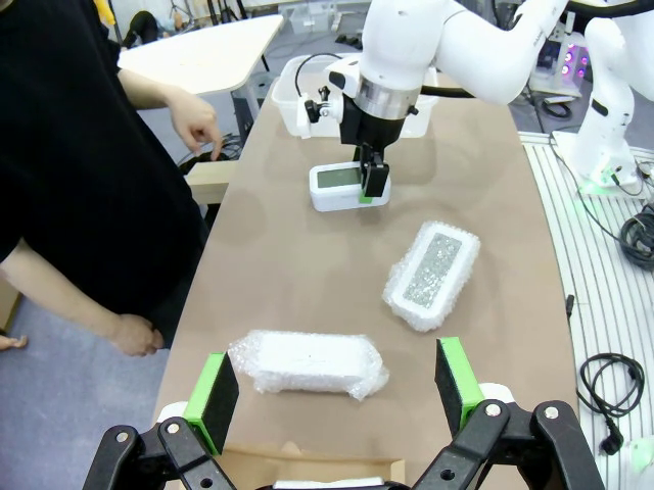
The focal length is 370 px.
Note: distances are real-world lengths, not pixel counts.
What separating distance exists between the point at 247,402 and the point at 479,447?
1.457ft

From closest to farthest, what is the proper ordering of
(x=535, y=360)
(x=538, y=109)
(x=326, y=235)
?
1. (x=535, y=360)
2. (x=326, y=235)
3. (x=538, y=109)

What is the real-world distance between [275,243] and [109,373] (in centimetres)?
139.1

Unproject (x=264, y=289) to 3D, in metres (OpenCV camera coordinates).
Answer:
(-0.102, 0.060, 0.567)

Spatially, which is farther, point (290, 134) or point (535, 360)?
point (290, 134)

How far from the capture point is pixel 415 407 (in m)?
0.44

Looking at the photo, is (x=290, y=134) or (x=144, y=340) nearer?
(x=144, y=340)

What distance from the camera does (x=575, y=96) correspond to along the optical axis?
210.1cm

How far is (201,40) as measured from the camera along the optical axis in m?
1.24

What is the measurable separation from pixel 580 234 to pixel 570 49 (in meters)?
2.16

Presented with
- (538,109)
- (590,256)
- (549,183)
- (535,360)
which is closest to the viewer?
(535,360)

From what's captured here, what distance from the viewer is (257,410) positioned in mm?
461

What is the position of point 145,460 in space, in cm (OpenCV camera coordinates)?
(-5.3, 6.0, 8.6)

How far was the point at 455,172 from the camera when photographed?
663 millimetres

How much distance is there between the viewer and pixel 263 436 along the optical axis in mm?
440

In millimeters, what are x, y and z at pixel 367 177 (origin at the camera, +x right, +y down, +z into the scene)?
(54, -107, 529)

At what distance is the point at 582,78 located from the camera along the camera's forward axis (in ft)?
7.54

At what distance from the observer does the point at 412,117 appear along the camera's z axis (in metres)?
0.67

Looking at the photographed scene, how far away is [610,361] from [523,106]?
81.03 inches

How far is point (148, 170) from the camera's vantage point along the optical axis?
0.60 m

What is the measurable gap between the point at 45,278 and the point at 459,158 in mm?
776

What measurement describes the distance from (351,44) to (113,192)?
2820 mm

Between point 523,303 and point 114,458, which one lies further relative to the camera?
point 523,303
